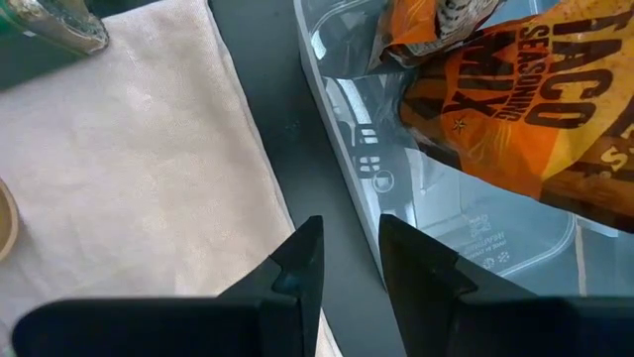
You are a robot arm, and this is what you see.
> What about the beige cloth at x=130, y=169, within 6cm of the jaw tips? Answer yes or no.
No
